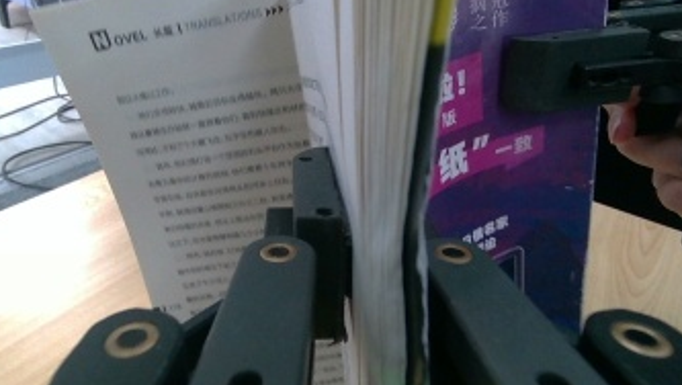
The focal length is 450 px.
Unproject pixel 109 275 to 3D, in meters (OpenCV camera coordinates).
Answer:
(-0.184, 0.066, 0.341)

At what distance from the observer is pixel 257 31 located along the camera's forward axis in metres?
0.142

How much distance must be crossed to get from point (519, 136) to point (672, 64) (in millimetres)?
49

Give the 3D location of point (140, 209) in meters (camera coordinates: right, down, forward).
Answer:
(-0.075, 0.006, 0.160)

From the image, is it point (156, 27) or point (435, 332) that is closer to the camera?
point (435, 332)

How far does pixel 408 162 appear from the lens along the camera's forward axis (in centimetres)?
7.1

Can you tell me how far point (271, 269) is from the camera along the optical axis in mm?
71

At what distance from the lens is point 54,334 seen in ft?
0.956

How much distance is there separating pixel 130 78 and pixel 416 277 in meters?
0.118

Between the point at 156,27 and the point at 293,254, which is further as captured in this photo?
the point at 156,27

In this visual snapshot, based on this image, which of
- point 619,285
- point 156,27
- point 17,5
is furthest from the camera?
point 17,5

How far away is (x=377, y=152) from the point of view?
0.071m

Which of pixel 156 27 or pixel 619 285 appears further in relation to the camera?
pixel 619 285

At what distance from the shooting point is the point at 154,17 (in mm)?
134

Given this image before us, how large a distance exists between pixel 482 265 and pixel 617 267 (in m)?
0.397

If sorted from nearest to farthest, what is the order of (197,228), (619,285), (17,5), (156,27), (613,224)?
(156,27)
(197,228)
(619,285)
(613,224)
(17,5)

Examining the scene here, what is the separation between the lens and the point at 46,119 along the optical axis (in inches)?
72.87

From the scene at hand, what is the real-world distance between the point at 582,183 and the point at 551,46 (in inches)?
2.48

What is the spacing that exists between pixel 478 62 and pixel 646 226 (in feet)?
1.355

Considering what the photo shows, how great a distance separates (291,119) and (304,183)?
0.219 ft

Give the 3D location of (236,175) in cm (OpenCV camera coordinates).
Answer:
(-3.8, -0.6, 16.1)

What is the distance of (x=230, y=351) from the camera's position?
0.054 m

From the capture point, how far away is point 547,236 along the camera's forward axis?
0.599 feet
